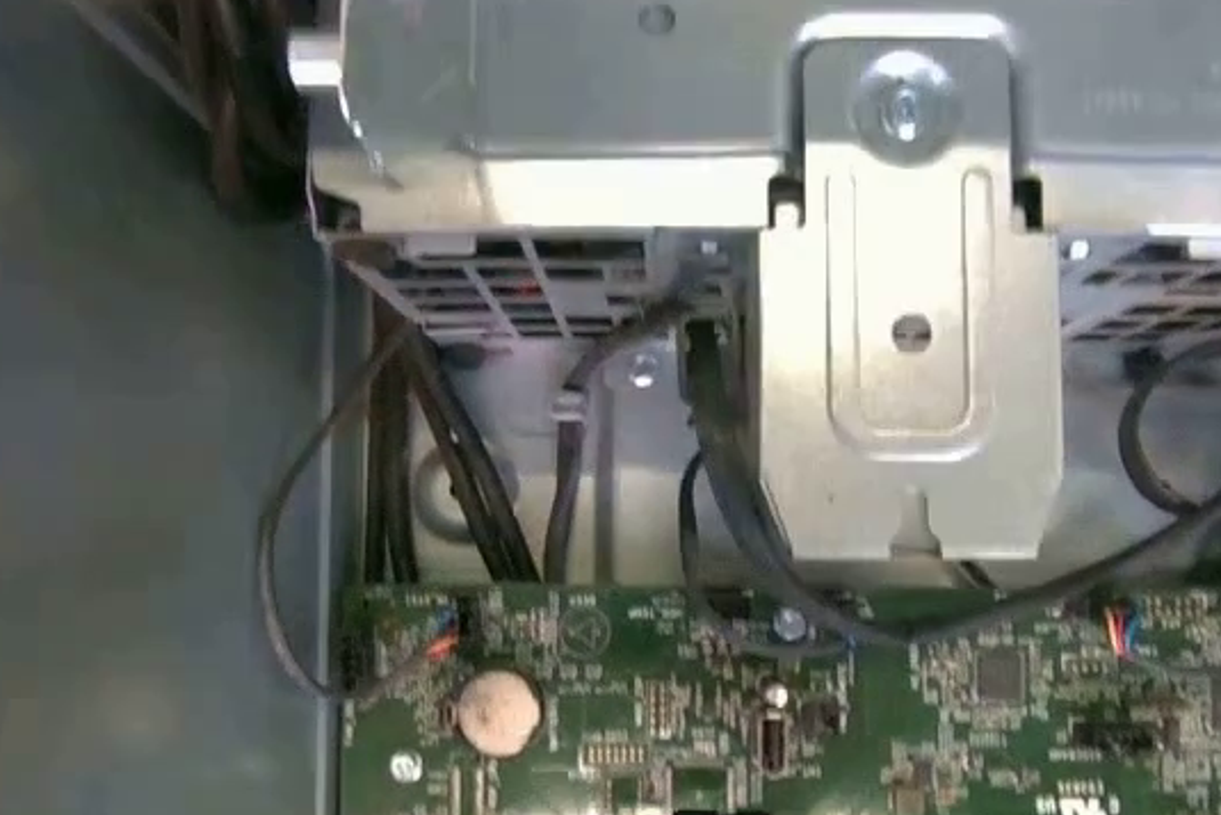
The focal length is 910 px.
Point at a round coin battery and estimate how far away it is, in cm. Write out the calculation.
Location: (496, 715)
Opposite edges: (468, 682), (528, 741)
Size in pixels = √((528 - 468)² + (741 - 682)²) = 84 px
True size ≈ 2.0 cm
Distance from the camera = focal length × true size / size in pixels = 910 × 2.0 / 84 = 21.7 cm
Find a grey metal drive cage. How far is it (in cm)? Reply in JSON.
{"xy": [911, 320], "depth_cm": 14.4}
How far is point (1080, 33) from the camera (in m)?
0.146
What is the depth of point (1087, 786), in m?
0.221
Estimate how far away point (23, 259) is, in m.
0.110
